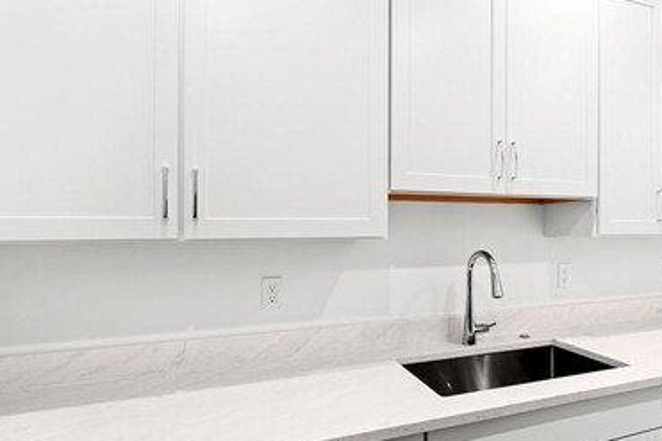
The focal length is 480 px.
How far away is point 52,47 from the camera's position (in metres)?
1.34

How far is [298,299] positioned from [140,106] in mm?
821

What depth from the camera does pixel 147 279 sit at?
5.51 feet

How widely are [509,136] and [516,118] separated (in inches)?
3.0

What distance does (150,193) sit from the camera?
139cm

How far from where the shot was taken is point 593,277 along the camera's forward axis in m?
2.22

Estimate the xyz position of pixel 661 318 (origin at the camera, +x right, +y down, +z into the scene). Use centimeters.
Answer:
(173, 51, 227)

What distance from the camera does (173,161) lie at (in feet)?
4.62

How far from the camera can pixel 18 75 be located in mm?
1322

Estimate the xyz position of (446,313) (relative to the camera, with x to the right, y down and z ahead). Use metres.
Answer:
(0.50, 0.40, 1.98)

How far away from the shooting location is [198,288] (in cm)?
172

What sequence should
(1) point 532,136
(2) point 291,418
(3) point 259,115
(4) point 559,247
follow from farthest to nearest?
1. (4) point 559,247
2. (1) point 532,136
3. (3) point 259,115
4. (2) point 291,418

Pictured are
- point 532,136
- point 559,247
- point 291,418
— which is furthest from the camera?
point 559,247

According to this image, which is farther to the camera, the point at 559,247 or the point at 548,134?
the point at 559,247

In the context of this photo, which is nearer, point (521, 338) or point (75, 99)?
point (75, 99)

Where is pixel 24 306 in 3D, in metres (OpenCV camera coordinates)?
(-0.89, 0.26, 1.58)

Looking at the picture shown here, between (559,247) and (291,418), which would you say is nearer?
(291,418)

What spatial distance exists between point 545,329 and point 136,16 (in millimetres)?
1919

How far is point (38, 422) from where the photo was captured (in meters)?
1.30

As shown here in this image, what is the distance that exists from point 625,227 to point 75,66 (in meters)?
1.99

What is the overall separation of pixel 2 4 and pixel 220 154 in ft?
1.88

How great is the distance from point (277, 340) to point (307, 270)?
28 centimetres

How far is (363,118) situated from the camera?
1566mm
